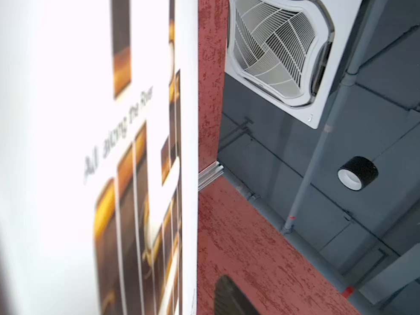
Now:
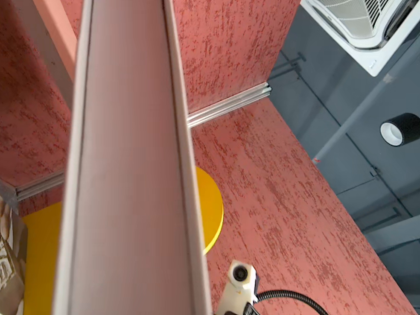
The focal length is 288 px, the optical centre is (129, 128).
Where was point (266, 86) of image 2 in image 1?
[218, 165]
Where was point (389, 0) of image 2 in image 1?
[305, 63]
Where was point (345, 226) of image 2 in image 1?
[343, 312]
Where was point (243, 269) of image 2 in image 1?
out of view
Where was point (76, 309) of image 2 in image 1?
moved
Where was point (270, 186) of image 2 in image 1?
[250, 279]
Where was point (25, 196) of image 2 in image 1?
out of view
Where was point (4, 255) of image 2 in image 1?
out of view
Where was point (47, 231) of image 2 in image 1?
out of view
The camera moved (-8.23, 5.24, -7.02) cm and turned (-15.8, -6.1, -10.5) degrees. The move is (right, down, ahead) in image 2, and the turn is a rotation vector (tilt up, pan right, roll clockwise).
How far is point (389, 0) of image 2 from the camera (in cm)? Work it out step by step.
In image 1: (305, 63)
Lens distortion: small, but non-square pixels can throw off triangulation
Estimated depth: about 165.1 cm
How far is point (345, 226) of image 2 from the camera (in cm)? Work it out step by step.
In image 1: (343, 312)
Lens distortion: small, but non-square pixels can throw off triangulation
Estimated depth: about 80.7 cm
